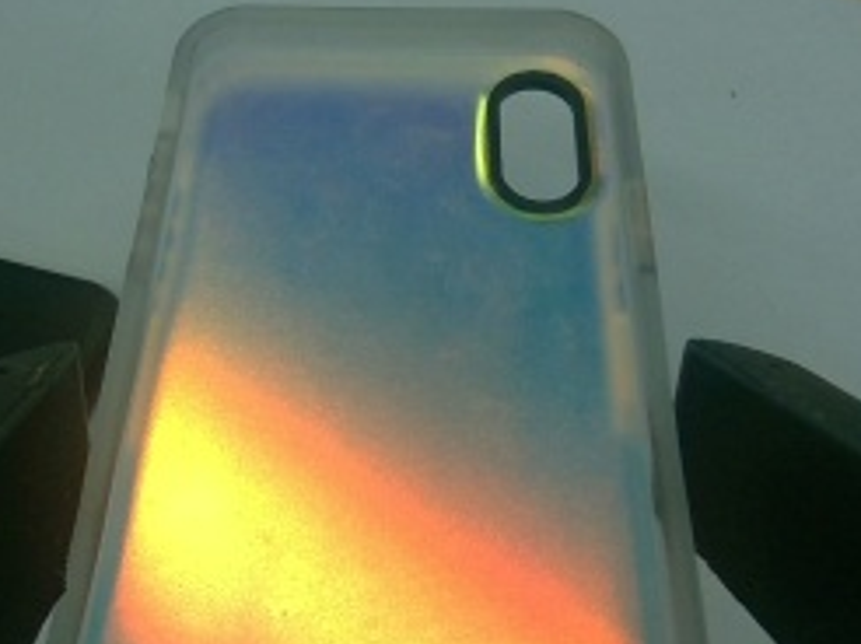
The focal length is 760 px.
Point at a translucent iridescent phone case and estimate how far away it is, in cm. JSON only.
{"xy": [379, 638], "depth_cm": 7.8}
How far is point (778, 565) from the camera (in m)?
0.08
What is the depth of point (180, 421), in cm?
8.7
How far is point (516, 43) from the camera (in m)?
0.11
